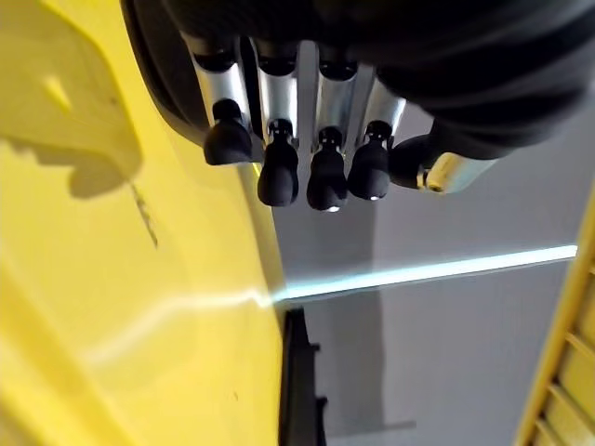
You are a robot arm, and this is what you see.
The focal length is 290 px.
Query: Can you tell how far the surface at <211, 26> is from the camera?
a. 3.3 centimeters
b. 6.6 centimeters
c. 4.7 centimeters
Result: b
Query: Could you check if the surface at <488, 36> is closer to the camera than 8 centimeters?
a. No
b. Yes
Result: b
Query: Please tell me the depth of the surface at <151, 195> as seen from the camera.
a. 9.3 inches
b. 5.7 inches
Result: b
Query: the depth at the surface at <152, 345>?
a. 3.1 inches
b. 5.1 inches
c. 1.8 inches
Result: b
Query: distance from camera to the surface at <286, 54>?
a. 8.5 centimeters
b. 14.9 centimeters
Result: a
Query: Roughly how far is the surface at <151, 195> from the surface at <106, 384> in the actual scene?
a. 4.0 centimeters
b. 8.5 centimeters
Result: b
